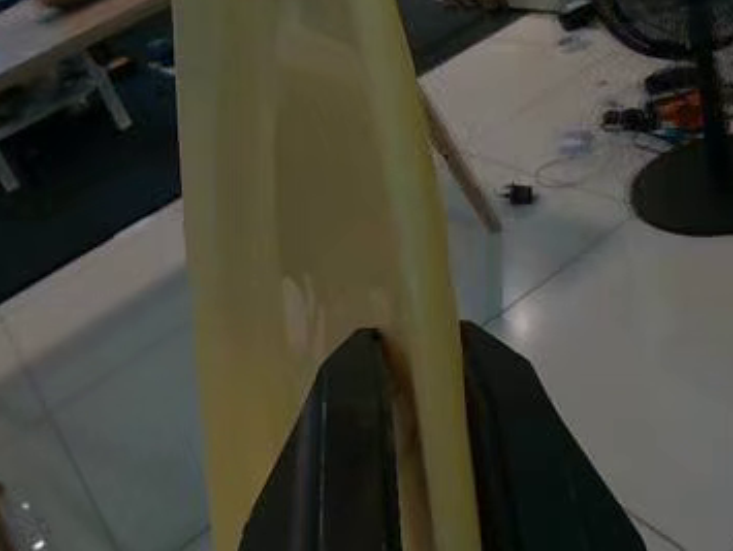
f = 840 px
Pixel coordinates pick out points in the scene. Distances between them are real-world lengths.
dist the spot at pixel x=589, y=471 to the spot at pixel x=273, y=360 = 10.5 cm
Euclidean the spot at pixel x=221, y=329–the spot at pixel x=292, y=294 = 3.9 cm
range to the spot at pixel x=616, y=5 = 139.4 cm
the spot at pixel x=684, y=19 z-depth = 135.0 cm
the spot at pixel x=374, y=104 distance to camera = 7.6 cm
